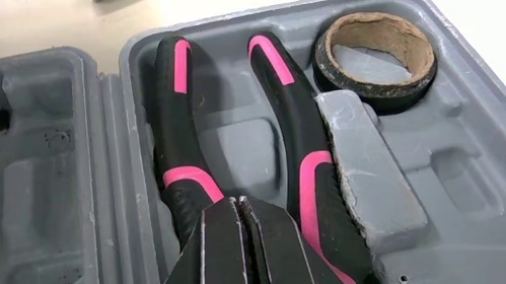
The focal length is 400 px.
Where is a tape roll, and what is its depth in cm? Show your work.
Location: (376, 30)
Endpoints: (323, 35), (429, 83)
Span in the image = √((429 - 323)² + (83 - 35)²) = 116 px
True span ≈ 4.0 cm
Distance = focal length · true span / span in the image = 400 · 4.0 / 116 = 13.8 cm
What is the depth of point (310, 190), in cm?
11.3
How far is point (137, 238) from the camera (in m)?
0.110
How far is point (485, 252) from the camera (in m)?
0.107
